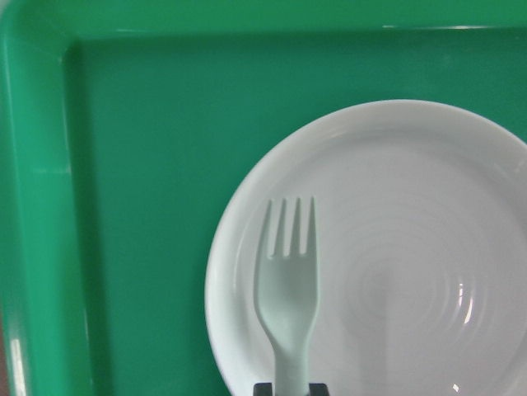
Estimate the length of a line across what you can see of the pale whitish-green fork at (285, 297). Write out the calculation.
Real span ≈ 2.8 cm
Opposite edges: (254, 297), (318, 297)
Apparent span = 318 − 254 = 64 px
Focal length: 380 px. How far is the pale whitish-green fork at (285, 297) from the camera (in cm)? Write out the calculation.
Distance from the camera = focal length × real span / apparent span = 380 × 2.8 / 64 = 16.6 cm
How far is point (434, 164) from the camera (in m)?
0.194
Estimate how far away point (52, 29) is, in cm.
17.8
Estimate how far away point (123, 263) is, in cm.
19.4
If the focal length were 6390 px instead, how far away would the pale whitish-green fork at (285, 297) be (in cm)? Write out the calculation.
Distance from the camera = focal length × real span / apparent span = 6390 × 2.8 / 64 = 279.6 cm
